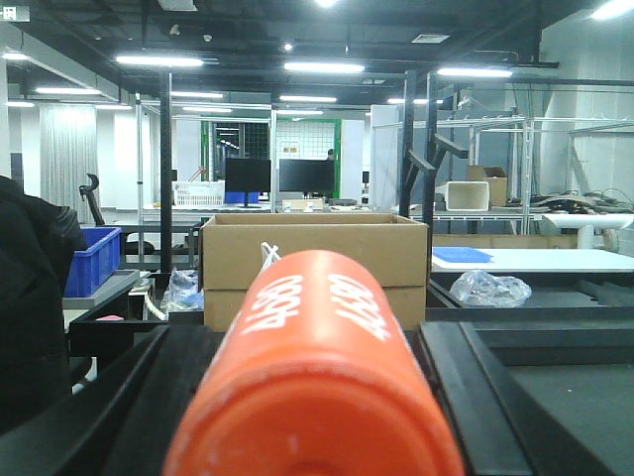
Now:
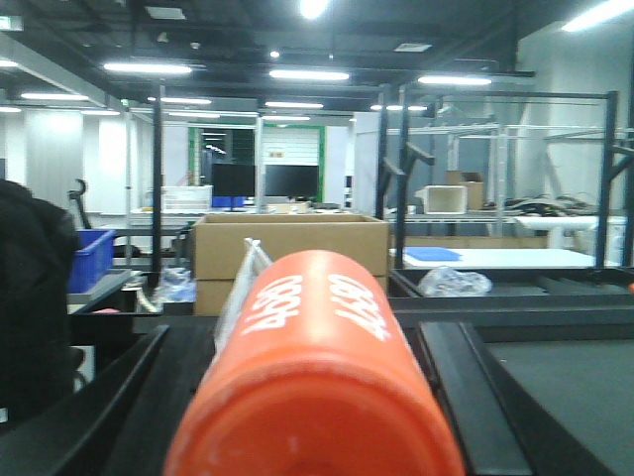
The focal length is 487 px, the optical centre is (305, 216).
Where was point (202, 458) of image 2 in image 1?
on the gripper
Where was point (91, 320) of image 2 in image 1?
[94, 329]
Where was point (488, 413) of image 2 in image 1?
on the gripper
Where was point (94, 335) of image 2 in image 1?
[95, 345]
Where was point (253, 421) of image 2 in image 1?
moved
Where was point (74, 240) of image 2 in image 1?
[72, 241]
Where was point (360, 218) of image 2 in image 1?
[389, 218]
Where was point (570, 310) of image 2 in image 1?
[625, 323]
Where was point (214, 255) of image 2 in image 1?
[224, 260]
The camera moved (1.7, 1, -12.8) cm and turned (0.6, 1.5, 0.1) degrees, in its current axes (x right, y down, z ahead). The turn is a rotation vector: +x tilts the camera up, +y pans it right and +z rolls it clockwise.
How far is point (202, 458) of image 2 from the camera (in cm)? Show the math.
Match in image 1: it moves with the camera, so can't triangulate
Depth ≈ 7.4 cm
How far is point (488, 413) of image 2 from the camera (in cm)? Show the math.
Match in image 1: it moves with the camera, so can't triangulate
Depth ≈ 8.0 cm
